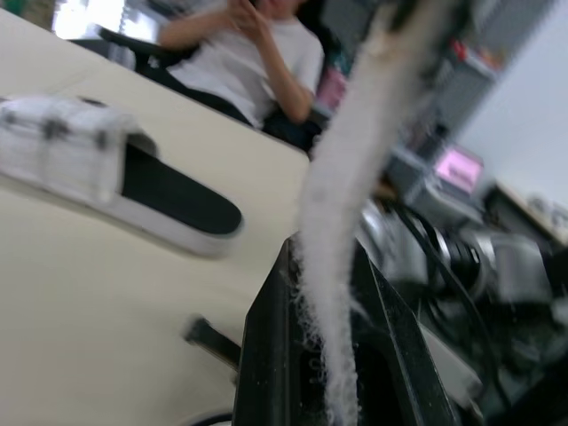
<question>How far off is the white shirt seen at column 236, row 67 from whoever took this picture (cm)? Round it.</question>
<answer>~109 cm</answer>
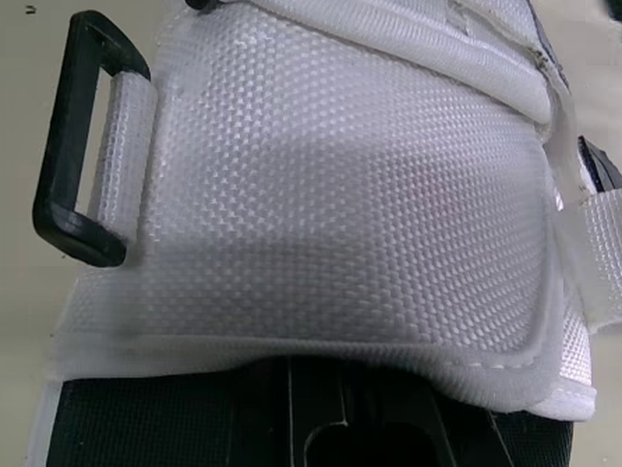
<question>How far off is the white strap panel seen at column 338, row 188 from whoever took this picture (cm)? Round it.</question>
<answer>~7 cm</answer>
